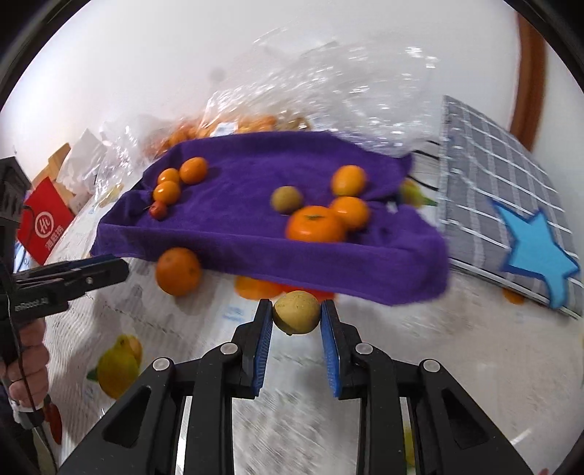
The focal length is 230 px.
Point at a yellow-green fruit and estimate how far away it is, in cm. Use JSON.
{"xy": [296, 312], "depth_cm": 10.3}
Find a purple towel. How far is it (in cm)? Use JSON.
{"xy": [255, 227], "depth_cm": 21.1}
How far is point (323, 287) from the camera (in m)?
0.163
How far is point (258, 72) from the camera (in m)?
0.321
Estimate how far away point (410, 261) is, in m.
0.135
